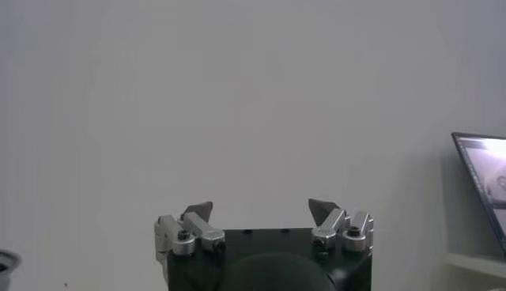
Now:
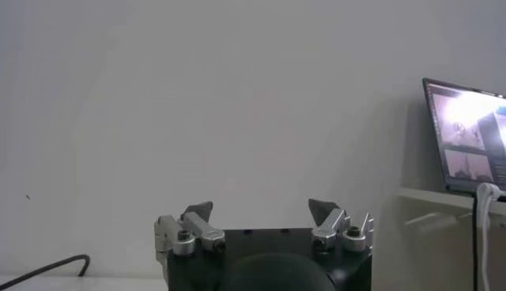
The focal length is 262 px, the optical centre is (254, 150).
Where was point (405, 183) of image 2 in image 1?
[452, 250]
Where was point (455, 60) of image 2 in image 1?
[484, 110]
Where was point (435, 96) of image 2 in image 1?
[469, 150]
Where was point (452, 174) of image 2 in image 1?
out of view
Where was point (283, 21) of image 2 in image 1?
[301, 92]
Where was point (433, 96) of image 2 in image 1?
[467, 151]
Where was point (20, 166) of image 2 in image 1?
[59, 250]
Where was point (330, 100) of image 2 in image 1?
[357, 163]
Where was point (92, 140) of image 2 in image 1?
[125, 220]
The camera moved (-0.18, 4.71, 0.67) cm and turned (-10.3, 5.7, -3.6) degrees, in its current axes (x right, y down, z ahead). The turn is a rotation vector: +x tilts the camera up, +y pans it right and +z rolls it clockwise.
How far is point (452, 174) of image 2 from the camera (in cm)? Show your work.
Same point in image 1: out of view, so can't triangulate
Estimated depth: about 51.8 cm
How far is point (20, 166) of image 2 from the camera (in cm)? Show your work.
Same point in image 1: (59, 250)
Lens distortion: small
With the camera's turn undone = (59, 250) rotated by (10.3, -5.7, 3.6) degrees = (21, 192)
Parallax in y = 192 - 166 = 26 px
Pixels from centre = 192 - 150 = 42 px
Depth = (focal length * move down - pixels from centre * move ahead) / parallax = (262 * 4.71 - 42 * 0.67) / 26 = (1234.02 - 28.14) / 26 = 1205.88 / 26 = 46.4 cm
